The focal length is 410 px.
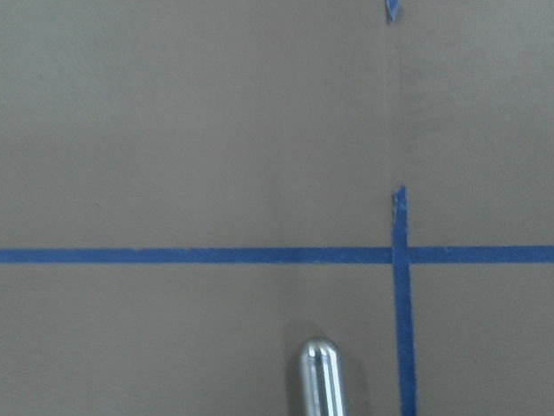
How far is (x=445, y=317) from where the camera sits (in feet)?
0.81

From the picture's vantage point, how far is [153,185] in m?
0.28

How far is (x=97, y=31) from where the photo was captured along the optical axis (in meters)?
0.30

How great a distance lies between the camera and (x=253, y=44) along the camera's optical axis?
0.909 ft

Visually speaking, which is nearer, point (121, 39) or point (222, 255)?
point (222, 255)

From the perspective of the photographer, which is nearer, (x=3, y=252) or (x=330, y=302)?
(x=330, y=302)

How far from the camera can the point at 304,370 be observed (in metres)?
0.25

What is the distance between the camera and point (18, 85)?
305 mm

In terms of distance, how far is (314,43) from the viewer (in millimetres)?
274

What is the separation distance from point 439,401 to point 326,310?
3.26 inches

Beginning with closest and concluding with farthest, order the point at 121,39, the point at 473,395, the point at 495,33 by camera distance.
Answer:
1. the point at 473,395
2. the point at 495,33
3. the point at 121,39

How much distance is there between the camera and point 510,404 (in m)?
0.24

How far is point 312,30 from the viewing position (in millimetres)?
275

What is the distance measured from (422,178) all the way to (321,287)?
0.09 metres

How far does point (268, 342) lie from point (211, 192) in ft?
0.34

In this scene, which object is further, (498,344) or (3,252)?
(3,252)

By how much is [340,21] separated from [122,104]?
15.8 centimetres

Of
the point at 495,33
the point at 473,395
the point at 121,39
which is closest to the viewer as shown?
the point at 473,395

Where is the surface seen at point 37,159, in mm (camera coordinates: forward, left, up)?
(298, 173, 35)

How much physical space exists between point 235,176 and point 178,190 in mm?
41

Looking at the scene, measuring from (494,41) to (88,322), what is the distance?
323 mm

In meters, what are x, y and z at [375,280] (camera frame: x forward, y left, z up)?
(0.255, -0.061, -0.045)

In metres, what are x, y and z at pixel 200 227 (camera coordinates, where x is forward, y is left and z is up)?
(0.276, 0.051, -0.013)
